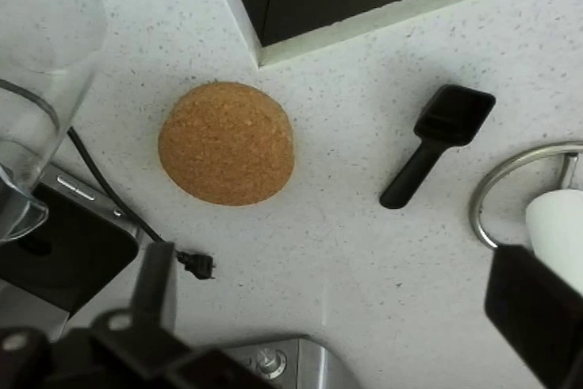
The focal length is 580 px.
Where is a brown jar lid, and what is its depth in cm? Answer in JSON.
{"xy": [227, 159], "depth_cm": 47.7}
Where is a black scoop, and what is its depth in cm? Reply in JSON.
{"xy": [453, 117], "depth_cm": 45.1}
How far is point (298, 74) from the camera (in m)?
0.453
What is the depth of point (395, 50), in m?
0.427
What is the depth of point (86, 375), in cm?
11.2
